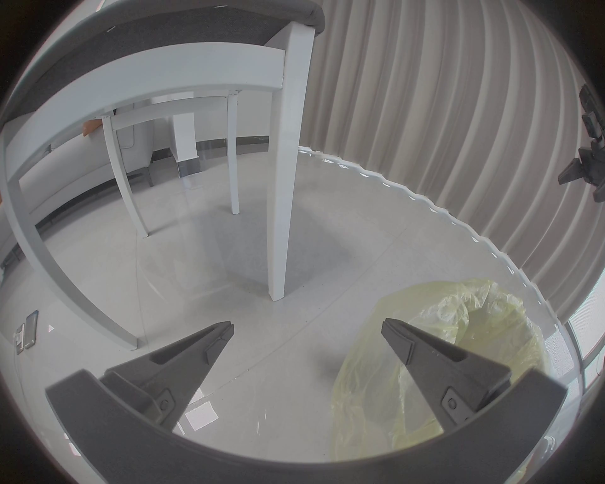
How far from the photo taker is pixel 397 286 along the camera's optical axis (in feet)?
1.365

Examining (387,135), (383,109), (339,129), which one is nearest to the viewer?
(383,109)

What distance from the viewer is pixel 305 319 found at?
324 millimetres

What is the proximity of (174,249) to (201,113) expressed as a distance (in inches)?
59.99

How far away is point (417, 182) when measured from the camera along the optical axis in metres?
1.010

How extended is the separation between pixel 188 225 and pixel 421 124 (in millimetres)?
1492

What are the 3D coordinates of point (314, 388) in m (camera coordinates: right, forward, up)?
(0.021, 0.223, -0.252)

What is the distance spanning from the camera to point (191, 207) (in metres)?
0.576

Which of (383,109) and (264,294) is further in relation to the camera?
(383,109)

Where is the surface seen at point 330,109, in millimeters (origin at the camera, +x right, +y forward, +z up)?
(262, 1256, 1251)

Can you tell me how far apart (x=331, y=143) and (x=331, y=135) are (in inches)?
2.87

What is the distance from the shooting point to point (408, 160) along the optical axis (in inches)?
39.85

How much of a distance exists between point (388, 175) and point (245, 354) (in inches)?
55.18

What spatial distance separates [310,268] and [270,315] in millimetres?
164

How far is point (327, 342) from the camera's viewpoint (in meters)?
0.290

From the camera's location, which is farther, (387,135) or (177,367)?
(387,135)

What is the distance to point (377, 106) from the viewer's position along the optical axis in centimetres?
96.9

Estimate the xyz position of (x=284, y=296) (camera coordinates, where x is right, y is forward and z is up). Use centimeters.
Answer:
(-4.0, 35.8, -12.1)

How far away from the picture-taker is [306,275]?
41.2cm

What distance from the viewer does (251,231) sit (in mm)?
515

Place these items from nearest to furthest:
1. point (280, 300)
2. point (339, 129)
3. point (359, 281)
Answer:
1. point (280, 300)
2. point (359, 281)
3. point (339, 129)

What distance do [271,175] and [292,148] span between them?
0.044 meters

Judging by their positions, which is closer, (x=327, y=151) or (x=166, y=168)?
(x=166, y=168)
